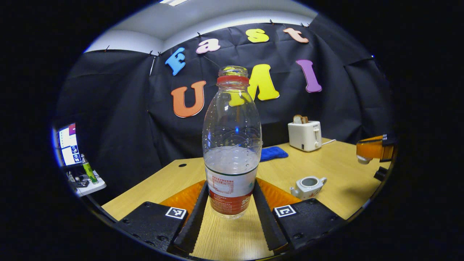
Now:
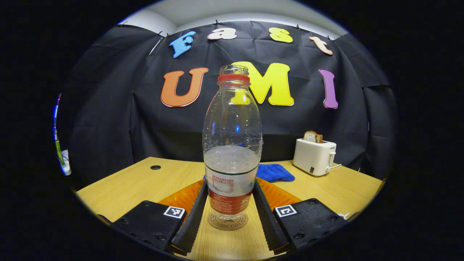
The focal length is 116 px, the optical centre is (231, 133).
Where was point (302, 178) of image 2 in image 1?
[297, 155]
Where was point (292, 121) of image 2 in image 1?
[282, 110]
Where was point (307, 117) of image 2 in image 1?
[294, 104]
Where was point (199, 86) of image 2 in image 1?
[202, 97]
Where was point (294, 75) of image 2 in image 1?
[276, 71]
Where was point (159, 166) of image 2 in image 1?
[185, 164]
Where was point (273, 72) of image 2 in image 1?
[257, 73]
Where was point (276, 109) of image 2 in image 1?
[266, 102]
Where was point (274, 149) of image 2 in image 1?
[272, 135]
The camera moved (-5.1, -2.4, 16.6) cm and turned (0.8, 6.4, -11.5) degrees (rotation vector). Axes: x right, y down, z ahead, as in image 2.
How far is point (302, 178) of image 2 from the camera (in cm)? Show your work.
Match in image 1: (297, 155)
Lens distortion: too large to triangulate
Depth by eye ≈ 35.6 cm
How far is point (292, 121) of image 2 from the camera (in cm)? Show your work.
Match in image 1: (282, 110)
Lens distortion: too large to triangulate
Depth by eye ≈ 54.9 cm
